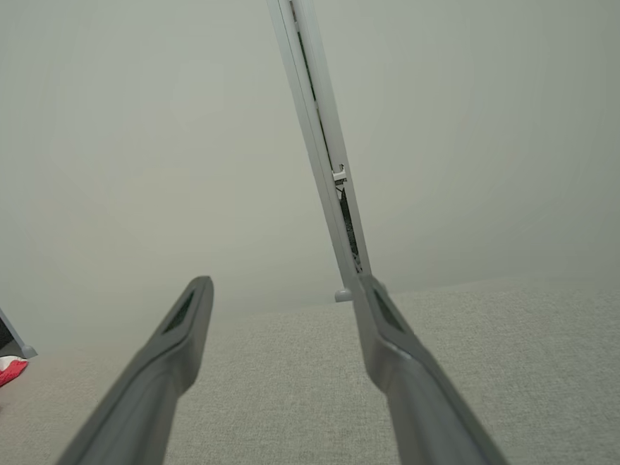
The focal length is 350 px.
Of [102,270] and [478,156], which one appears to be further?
[102,270]

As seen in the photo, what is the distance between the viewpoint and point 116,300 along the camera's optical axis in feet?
2.722

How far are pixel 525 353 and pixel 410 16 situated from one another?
1.736ft

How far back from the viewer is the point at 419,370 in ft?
0.244

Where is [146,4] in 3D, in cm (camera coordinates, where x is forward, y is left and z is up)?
(60.2, 28.8, 40.1)

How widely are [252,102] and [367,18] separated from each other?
0.233 metres

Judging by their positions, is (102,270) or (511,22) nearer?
(511,22)

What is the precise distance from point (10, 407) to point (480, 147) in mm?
827

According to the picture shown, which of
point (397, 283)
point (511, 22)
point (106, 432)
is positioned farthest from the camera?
point (397, 283)

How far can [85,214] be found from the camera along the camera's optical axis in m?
0.754

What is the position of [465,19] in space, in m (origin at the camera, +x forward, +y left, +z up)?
(0.579, -0.242, 0.333)

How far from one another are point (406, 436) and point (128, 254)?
0.842 metres

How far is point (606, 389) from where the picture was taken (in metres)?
0.250

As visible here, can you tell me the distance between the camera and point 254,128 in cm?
66.1

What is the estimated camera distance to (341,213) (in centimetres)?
71.5

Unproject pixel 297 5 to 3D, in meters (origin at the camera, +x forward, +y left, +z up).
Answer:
(0.596, 0.023, 0.377)

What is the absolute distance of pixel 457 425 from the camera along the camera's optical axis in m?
0.062

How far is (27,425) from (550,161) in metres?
0.866

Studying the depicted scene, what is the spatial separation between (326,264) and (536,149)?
426 mm

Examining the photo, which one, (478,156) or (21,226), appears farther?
(21,226)

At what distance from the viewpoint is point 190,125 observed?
2.193 feet

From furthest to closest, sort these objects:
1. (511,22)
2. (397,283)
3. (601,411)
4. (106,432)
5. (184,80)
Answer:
(397,283) > (184,80) > (511,22) > (601,411) > (106,432)

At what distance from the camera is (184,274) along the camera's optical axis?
2.564 feet
